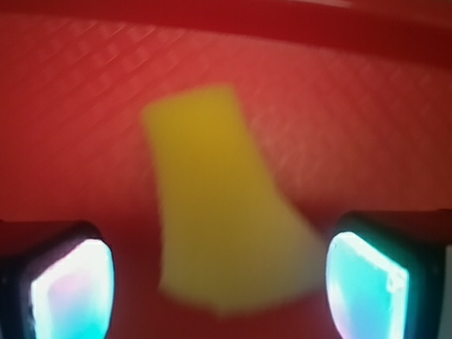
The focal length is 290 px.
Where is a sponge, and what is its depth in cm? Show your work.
Pixel: (218, 203)
Endpoints: (221, 86), (245, 311)
Span in pixels = √((245 − 221)² + (311 − 86)²) = 226 px
Actual span ≈ 9.4 cm
Distance from the camera = focal length × actual span ÷ span in pixels = 290 × 9.4 ÷ 226 = 12.1 cm
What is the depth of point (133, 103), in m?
0.124
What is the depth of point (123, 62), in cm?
12.6
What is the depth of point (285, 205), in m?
0.118
